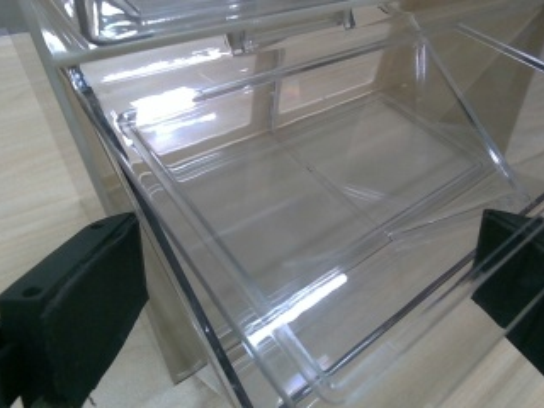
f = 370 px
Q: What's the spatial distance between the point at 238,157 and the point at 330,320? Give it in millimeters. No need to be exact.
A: Roughly 126 mm.
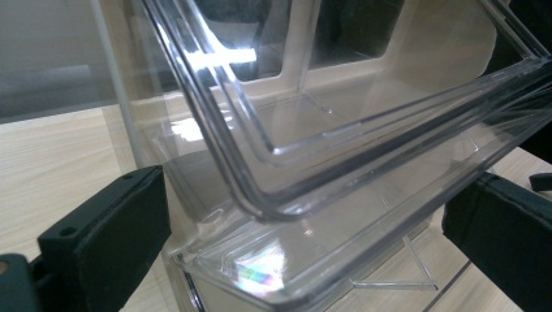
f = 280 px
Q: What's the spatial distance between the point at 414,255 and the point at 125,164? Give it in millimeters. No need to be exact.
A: Roughly 315 mm.
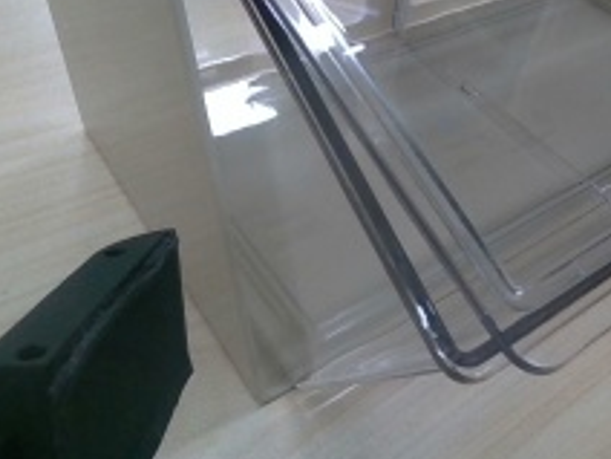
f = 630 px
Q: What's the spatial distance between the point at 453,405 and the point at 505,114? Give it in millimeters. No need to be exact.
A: Roughly 129 mm.
